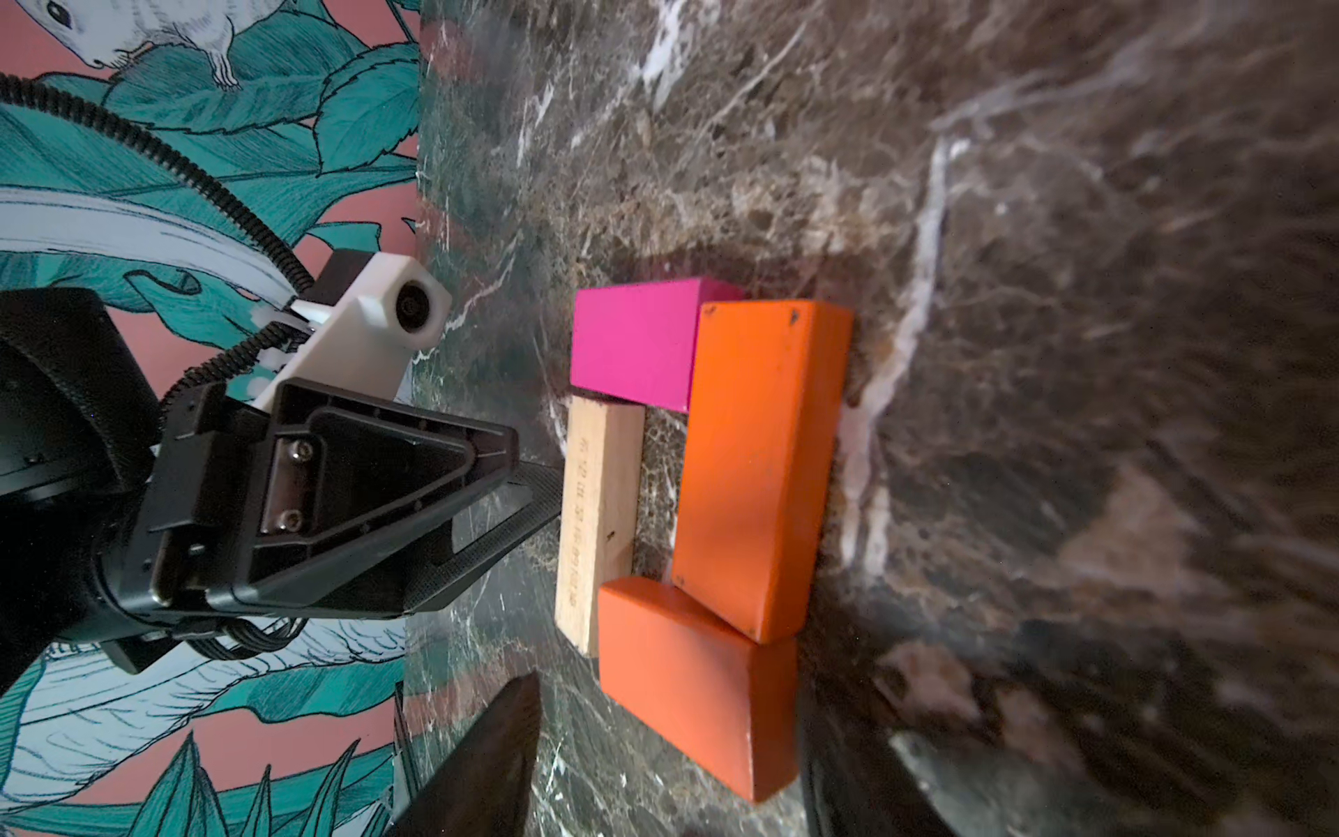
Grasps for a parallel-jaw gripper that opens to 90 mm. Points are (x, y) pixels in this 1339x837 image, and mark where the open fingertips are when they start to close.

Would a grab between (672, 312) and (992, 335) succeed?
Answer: No

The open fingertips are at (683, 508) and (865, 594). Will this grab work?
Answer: Yes

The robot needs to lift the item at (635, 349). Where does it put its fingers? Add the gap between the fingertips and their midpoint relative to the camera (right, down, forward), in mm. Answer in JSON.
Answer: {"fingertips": [[655, 497], [939, 638]], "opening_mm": 77, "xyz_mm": [21, 24, 105]}

